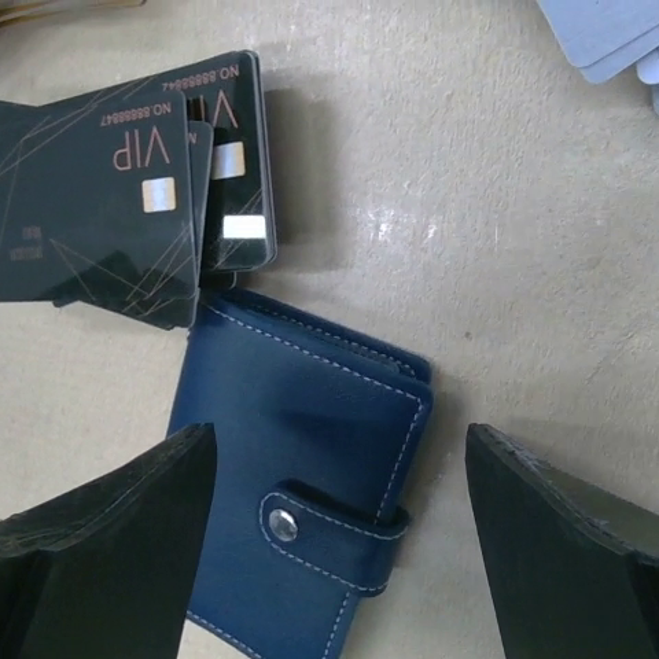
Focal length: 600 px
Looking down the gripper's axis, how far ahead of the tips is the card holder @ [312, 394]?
Around 16mm
